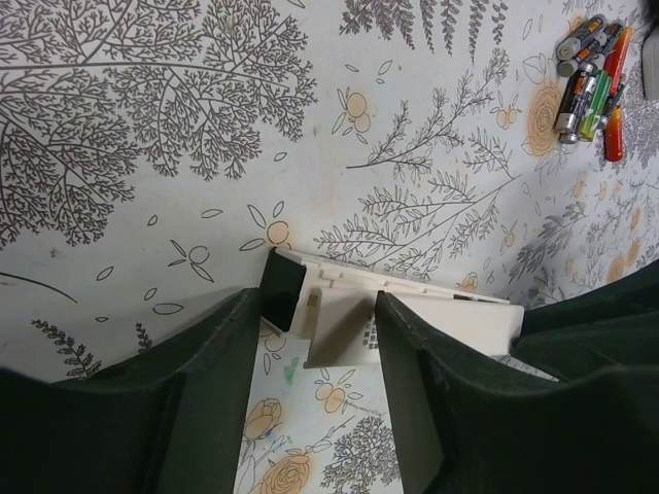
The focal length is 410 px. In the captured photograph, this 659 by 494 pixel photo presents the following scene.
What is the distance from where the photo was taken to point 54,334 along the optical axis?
11.8cm

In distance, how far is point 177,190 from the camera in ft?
0.426

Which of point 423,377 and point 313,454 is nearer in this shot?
point 423,377

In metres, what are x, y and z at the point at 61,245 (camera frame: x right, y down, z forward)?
(-0.074, -0.002, 0.114)

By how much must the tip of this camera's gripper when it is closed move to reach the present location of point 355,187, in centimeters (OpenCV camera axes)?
(1.6, -4.5, 2.4)

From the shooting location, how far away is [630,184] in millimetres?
355

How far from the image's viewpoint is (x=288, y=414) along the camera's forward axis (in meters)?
0.179

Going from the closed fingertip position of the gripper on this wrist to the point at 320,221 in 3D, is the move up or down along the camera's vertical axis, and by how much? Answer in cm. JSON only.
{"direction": "up", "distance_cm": 3.0}

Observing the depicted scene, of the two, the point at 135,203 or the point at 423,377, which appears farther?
the point at 135,203

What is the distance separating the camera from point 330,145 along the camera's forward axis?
0.526 ft

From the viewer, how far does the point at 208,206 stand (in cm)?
13.7

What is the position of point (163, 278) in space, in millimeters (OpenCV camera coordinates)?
(-52, 9, 133)

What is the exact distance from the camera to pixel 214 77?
0.422 ft

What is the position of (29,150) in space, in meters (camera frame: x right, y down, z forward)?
(-0.077, -0.026, 0.105)

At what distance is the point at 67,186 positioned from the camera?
11.2 centimetres

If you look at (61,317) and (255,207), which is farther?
(255,207)

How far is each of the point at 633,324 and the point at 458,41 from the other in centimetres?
16.3

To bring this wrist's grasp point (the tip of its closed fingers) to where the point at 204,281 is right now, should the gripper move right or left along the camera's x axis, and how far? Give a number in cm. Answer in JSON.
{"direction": "left", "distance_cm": 4.0}

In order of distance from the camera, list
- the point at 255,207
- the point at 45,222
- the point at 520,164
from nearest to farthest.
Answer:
the point at 45,222
the point at 255,207
the point at 520,164

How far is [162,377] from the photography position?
70mm

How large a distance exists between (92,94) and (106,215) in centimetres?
3.4

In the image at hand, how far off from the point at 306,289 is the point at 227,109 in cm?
6.6

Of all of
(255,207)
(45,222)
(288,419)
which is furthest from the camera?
(288,419)

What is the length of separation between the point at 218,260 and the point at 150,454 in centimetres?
8.8

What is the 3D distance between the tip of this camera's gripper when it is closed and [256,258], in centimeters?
2.8

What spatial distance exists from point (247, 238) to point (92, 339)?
6.0 cm
